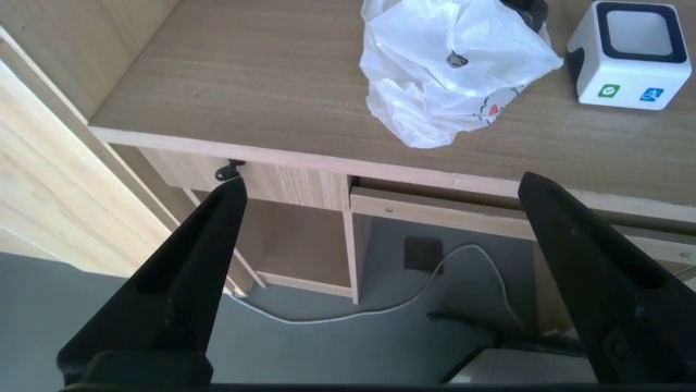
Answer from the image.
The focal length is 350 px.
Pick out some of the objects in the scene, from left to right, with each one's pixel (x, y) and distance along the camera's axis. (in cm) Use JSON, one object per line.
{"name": "black object", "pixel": [228, 172], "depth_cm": 44.7}
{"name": "black object", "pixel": [423, 254], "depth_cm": 108.2}
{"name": "white plastic bag", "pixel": [435, 70], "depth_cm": 33.9}
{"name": "black object", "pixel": [634, 320], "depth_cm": 7.5}

